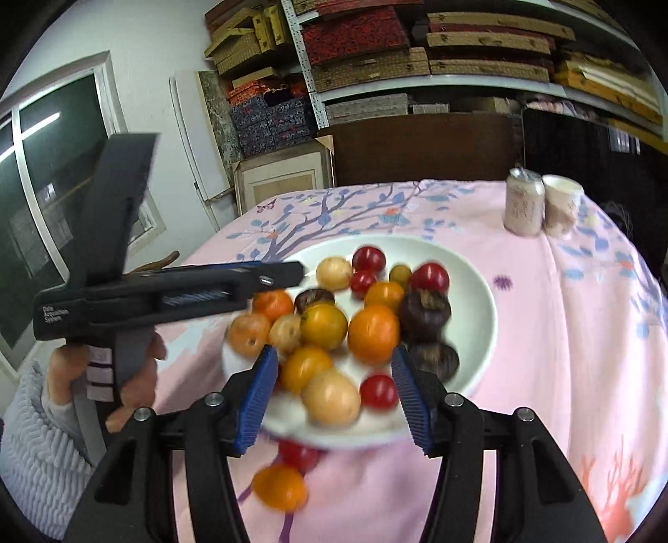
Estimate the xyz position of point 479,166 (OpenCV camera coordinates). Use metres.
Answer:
(0.604, -0.498, 0.875)

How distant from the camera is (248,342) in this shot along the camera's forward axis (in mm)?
217

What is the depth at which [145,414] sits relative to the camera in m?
0.06

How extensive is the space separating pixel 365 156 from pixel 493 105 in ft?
2.12

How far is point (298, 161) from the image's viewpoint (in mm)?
1169

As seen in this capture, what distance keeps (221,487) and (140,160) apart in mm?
136

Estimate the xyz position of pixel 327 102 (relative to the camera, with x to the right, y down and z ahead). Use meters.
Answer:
(-0.043, -0.901, 1.039)

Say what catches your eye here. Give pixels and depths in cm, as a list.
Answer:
- red fruit [297,455]: 14.6 cm

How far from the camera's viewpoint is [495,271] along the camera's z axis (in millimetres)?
270

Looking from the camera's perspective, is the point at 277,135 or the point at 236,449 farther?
the point at 277,135

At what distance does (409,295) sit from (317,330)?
77 millimetres

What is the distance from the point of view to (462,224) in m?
0.37

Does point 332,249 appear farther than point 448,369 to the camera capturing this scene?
Yes

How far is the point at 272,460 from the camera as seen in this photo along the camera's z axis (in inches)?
6.45

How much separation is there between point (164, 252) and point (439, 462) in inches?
55.66

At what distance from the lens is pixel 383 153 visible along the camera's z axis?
102.3 centimetres

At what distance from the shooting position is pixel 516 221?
306mm

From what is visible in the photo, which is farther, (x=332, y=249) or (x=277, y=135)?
(x=277, y=135)
